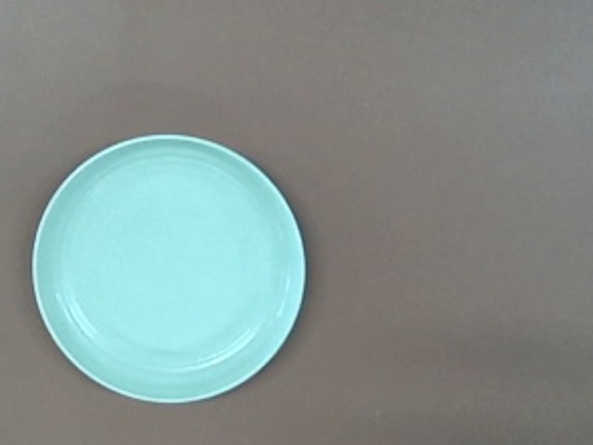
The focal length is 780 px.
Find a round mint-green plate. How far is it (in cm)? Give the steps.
Pixel: (167, 270)
Edges: (33, 268), (304, 268)
Size in the image = 304 - 33 = 271 px
Real size ≈ 19.9 cm
Distance = focal length * real size / size in the image = 780 * 19.9 / 271 = 57.3 cm
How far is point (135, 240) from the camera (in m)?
0.58
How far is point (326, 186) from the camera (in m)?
0.58
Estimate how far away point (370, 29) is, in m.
0.56
